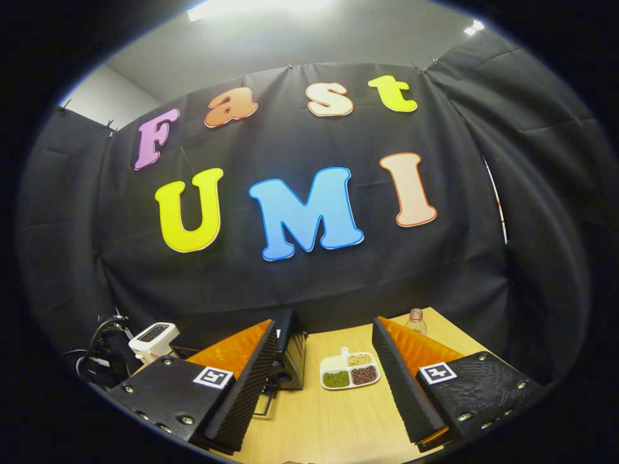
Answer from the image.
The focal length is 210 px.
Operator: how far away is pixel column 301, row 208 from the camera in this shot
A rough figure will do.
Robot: 65 centimeters
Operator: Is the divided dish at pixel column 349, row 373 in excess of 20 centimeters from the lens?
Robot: Yes
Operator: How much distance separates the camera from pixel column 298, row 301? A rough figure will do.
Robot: 67 centimeters
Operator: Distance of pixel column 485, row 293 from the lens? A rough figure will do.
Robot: 60 centimeters
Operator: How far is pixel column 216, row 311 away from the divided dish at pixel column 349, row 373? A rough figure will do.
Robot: 54 centimeters
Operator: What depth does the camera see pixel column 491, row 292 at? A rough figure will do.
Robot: 59 centimeters
